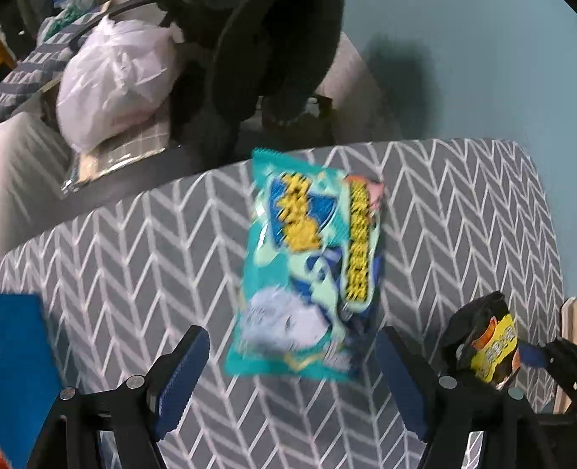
Q1. What depth would a depth sensor at the camera report for the spot at column 376, row 307? No need to be exact. Write numbers in words.
A1. eighteen centimetres

Q2. If I'm looking through this camera, how far away is the spot at column 422, row 337? No need to be exact. Write numbers in words.
A2. eighteen centimetres

Q3. How far does the camera sit from the spot at column 335, row 276? No need to be exact. Write numbers in words.
A3. seventeen centimetres

Q4. Camera-to-spot at column 498, row 134 range? No need to be exact. Write numbers in words.
A4. twenty-eight centimetres

Q5. Which object, the spot at column 318, row 236 or the spot at column 343, row 151, has more distance to the camera?
A5. the spot at column 343, row 151

Q6. Need depth of the spot at column 227, row 251 from the camera. No need to be exact. Write numbers in words.
A6. eighteen centimetres

Q7. Can you measure the spot at column 318, row 236 to the spot at column 376, row 307? No need to be exact. Write numbers in words.
A7. seven centimetres

